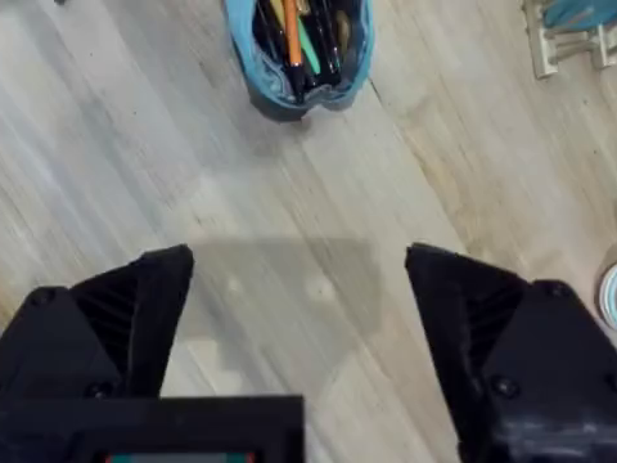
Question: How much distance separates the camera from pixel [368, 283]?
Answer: Around 46.3cm.

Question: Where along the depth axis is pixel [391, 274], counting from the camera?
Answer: Around 46.7cm.

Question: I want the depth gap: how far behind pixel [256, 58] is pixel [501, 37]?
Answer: Around 11.3cm.

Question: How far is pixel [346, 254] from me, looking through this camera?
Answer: Around 45.8cm.

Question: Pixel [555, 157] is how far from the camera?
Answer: Around 49.3cm.

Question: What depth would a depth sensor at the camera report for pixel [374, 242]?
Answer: Around 46.2cm.

